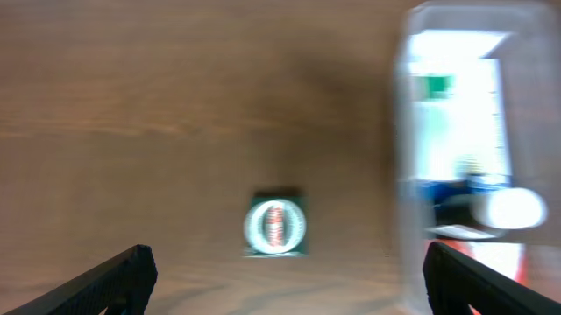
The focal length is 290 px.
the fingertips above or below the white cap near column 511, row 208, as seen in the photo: Below
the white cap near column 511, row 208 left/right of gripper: Right
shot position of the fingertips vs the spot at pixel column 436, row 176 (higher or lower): Lower
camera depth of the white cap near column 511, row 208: 21.4 cm
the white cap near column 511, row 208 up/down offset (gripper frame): Down 5.7 cm
